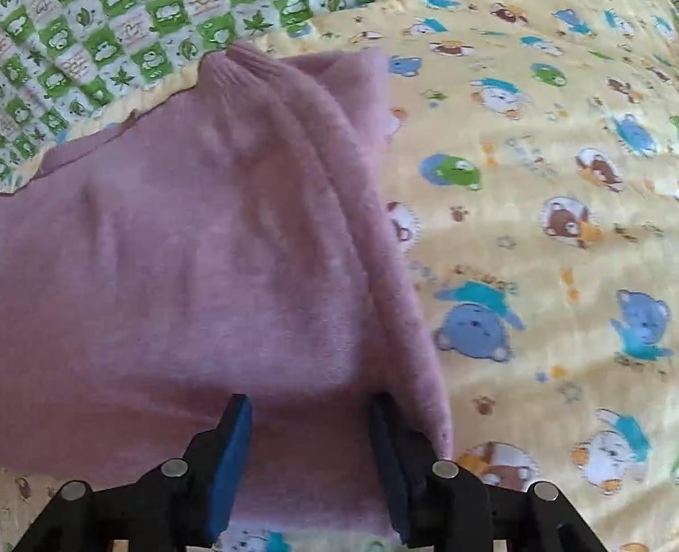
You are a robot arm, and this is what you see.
Between pixel <244, 37> and pixel <243, 447>, the nearer to the camera turns out to be pixel <243, 447>.
From where the picture was taken, pixel <367, 205> is about 13 centimeters away.
Along the camera's viewing axis, pixel <118, 181> is 19 centimeters out.
In this image, the depth of pixel <272, 83> is roughly 18 centimeters.
The camera is separated from pixel <48, 456> by 12 centimeters.
